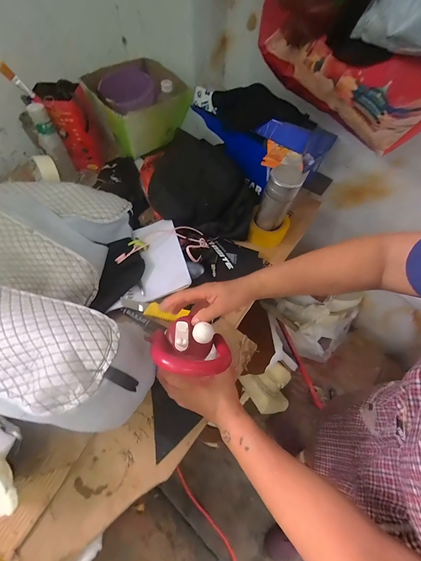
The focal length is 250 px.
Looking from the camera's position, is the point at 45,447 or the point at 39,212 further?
the point at 39,212

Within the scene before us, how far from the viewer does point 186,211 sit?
2.155ft

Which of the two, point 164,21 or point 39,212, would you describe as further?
point 164,21

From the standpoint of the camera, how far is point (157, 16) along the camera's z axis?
71.9cm

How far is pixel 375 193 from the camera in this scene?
815 millimetres

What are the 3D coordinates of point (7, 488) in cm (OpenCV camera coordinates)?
(-26.9, 27.6, 33.2)

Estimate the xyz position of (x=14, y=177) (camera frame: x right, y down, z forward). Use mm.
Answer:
(-584, -307, 745)

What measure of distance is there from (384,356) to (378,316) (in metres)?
0.373

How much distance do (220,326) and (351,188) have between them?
688 millimetres

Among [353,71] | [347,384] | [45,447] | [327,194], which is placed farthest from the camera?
[347,384]

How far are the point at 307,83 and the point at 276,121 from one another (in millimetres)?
100

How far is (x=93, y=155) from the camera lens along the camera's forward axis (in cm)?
72.2

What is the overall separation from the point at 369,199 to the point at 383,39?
516 mm

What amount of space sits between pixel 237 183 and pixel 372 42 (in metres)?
0.358

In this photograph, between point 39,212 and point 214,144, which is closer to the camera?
point 39,212

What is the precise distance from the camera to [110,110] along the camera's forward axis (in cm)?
63.9

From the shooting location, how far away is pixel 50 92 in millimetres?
631

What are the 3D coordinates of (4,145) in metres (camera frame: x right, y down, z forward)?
(-0.600, -0.393, 0.729)

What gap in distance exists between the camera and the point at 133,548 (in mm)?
923

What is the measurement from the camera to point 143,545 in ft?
3.054

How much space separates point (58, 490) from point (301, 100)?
985mm

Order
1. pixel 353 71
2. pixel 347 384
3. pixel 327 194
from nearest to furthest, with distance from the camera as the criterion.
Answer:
1. pixel 353 71
2. pixel 327 194
3. pixel 347 384

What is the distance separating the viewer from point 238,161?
686 mm
